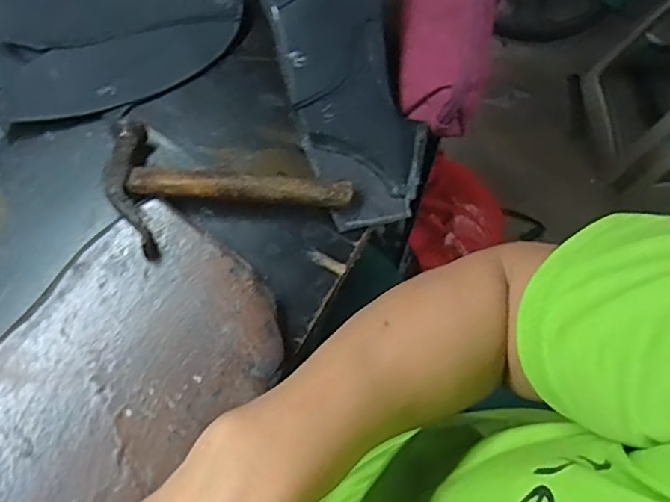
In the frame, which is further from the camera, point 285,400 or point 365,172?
point 365,172

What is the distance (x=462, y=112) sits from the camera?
47.0 cm

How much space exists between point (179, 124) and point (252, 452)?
12.82 inches

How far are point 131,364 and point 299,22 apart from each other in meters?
0.284

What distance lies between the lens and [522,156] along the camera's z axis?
138.3 cm

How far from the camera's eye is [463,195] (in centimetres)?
111.7

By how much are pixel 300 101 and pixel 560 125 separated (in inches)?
43.11

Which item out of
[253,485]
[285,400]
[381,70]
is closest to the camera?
[253,485]

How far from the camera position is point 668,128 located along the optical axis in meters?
1.229

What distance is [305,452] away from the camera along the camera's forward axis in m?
0.230

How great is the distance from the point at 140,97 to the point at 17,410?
26.3 centimetres

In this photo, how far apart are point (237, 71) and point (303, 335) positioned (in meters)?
0.240

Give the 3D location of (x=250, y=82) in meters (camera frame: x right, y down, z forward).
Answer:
(-0.076, -0.145, 0.489)

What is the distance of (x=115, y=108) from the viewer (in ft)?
1.504

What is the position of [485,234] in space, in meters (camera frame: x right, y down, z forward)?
(0.272, -0.027, 1.068)

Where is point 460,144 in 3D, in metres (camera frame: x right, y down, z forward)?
(0.291, -0.249, 1.374)

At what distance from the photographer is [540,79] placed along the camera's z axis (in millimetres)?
1390

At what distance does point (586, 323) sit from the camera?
253 millimetres

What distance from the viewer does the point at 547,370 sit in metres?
0.272

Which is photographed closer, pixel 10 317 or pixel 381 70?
pixel 10 317

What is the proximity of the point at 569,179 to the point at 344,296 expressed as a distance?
0.966m

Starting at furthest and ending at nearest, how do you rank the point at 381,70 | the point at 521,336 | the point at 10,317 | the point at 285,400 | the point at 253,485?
the point at 381,70 → the point at 10,317 → the point at 521,336 → the point at 285,400 → the point at 253,485
